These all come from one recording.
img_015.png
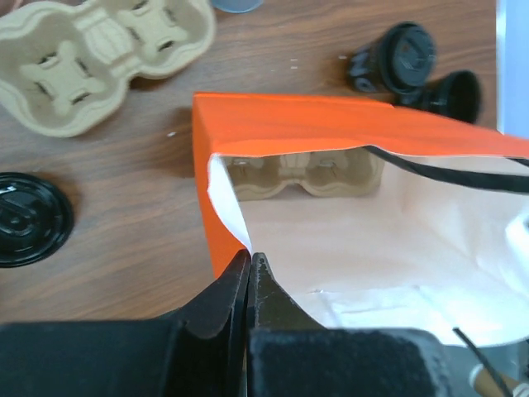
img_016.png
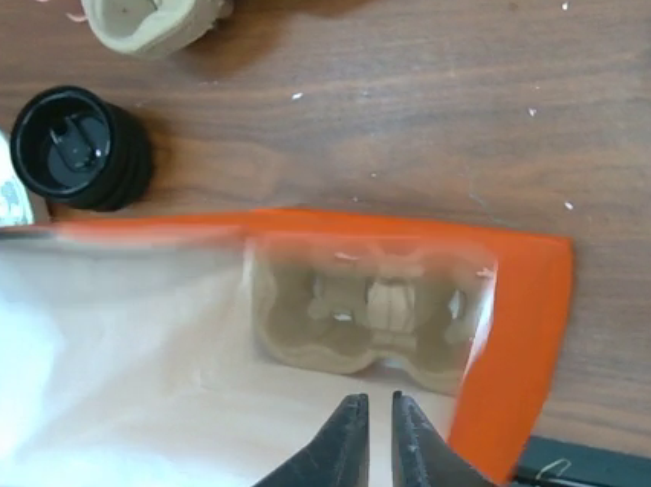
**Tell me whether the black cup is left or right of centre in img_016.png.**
Left

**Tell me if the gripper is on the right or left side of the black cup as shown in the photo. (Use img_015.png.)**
Left

